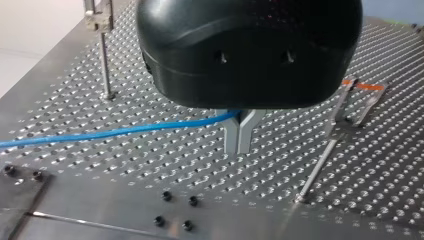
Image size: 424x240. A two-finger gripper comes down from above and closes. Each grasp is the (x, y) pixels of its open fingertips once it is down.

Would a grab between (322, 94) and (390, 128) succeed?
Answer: Yes

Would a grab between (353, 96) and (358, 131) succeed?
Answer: Yes

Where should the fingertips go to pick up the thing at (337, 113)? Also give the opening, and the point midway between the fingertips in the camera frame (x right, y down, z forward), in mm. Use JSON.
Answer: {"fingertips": [[319, 106], [388, 121]], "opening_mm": 63, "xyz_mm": [125, -12, 274]}

